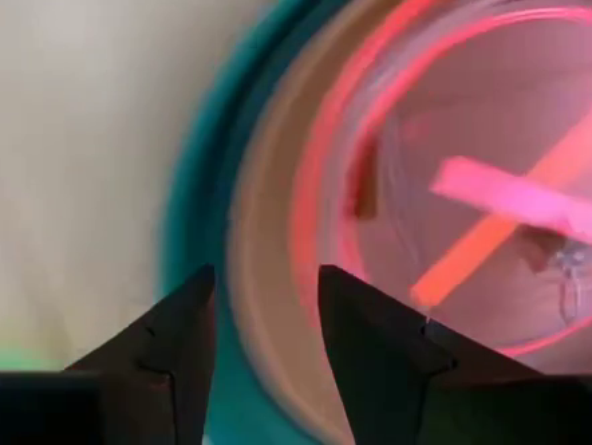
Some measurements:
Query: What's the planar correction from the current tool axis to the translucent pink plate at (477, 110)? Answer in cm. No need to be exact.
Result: 7 right, 3 up
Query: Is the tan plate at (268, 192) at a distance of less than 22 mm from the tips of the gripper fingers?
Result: no
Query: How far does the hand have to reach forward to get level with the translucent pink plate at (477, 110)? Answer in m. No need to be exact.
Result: 0.06
